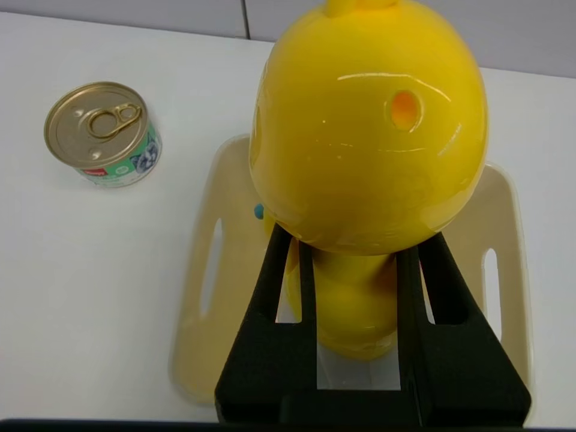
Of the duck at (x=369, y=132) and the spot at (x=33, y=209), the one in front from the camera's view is the duck at (x=369, y=132).
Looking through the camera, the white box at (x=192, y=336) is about 10 inches away.
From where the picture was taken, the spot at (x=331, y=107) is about 3 inches away.
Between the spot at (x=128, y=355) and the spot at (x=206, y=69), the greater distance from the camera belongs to the spot at (x=206, y=69).
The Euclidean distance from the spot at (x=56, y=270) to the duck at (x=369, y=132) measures 11 inches.
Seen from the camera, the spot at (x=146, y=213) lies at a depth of 11 inches.
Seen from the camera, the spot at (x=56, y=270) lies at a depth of 11 inches.
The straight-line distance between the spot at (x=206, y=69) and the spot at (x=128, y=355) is 9 inches.
